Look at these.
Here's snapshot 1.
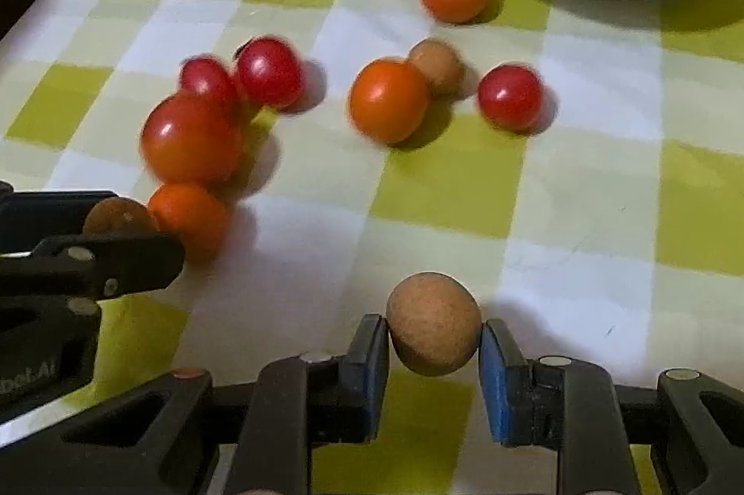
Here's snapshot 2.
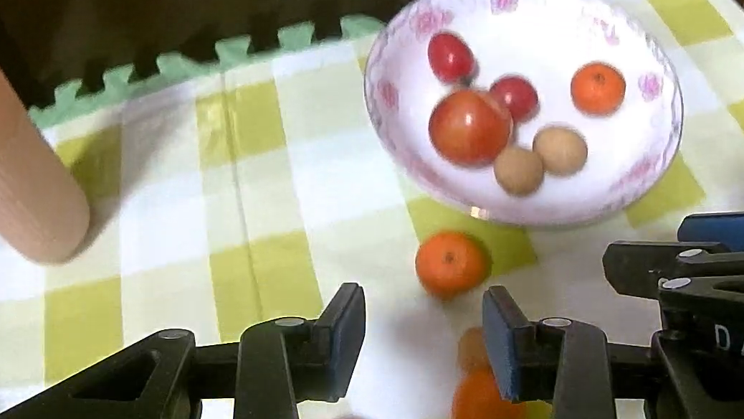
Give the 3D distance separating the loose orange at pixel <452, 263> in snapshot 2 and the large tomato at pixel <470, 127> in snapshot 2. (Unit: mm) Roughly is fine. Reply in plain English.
Somewhere around 69 mm.
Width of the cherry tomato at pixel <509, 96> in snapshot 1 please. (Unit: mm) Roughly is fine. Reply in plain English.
It's about 29 mm across.
